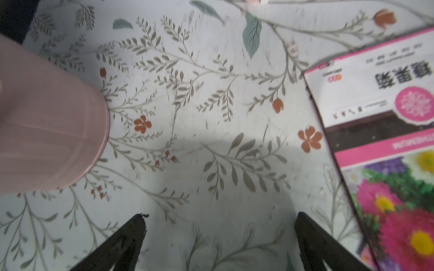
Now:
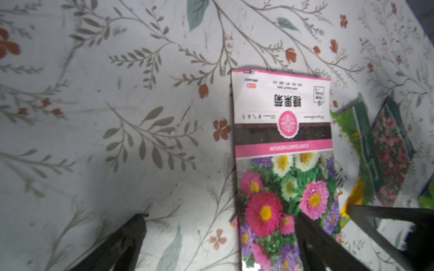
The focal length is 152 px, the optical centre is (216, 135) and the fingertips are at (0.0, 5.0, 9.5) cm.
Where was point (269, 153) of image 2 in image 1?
[395, 152]
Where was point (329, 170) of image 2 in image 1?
out of view
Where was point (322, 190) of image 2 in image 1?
out of view
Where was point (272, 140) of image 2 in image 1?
[394, 134]
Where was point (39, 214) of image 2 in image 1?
[175, 238]
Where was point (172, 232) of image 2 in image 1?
[282, 261]
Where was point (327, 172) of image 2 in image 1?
out of view
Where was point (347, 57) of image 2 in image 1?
out of view
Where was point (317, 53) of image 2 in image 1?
out of view
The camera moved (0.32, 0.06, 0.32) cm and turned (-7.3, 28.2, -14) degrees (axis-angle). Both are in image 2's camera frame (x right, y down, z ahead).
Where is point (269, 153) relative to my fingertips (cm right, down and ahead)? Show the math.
In image 1: (395, 152)
Lens distortion: small
Corrected for the turn = (395, 152) rotated by (7.3, -28.2, 14) degrees = (271, 152)
Parallax in x = 271 - 269 = 2 px, too small to triangulate
Depth by eye: about 13.3 cm
Right of the camera: about 4.6 cm
Down from the camera: about 1.4 cm
Offset = (right, down, depth) - fingertips = (4.6, 1.4, 13.3) - (0.0, 5.0, 9.5) = (4.6, -3.6, 3.8) cm
Between the fingers? no
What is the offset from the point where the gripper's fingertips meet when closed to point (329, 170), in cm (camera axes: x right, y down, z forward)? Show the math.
In image 1: out of view, so can't triangulate
Depth by eye: about 16.0 cm
Right of the camera: about 11.8 cm
Down from the camera: about 3.5 cm
Offset = (right, down, depth) - fingertips = (11.8, 3.5, 16.0) - (0.0, 5.0, 9.5) = (11.8, -1.5, 6.5) cm
Between the fingers? no
